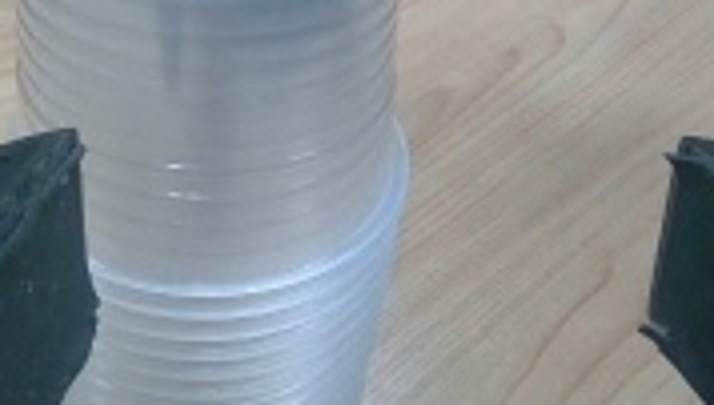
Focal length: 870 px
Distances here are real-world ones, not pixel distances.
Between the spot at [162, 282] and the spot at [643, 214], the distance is 21 cm.
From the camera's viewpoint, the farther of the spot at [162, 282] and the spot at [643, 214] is the spot at [643, 214].
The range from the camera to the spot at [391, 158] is 15 cm.
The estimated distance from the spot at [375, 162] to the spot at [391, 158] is 1 cm.
